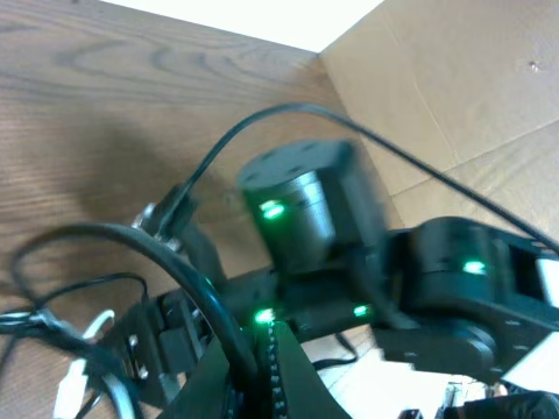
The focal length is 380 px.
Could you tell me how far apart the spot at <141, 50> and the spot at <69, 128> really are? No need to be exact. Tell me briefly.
distance from the spot at <141, 50> to the spot at <69, 128> is roughly 19 cm
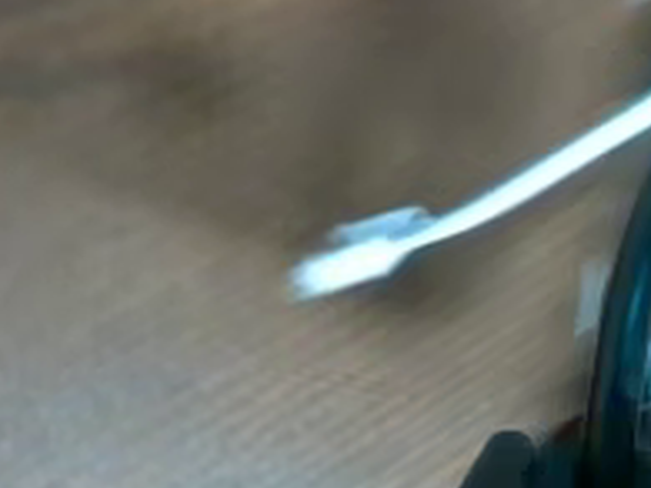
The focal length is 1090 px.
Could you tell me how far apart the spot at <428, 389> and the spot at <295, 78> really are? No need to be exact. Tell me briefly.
distance from the spot at <428, 389> to the spot at <295, 78> is roughly 9 cm
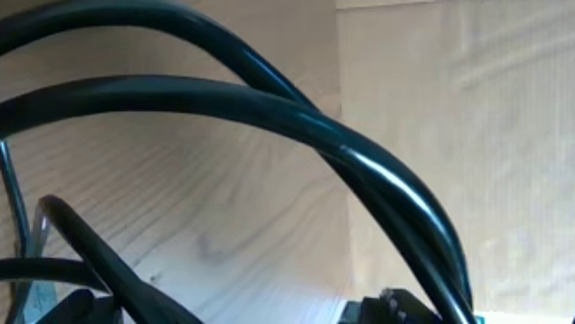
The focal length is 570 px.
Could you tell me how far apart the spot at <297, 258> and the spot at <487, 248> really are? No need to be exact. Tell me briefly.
distance from the spot at <297, 258> to the spot at <487, 248> is roughly 29 cm
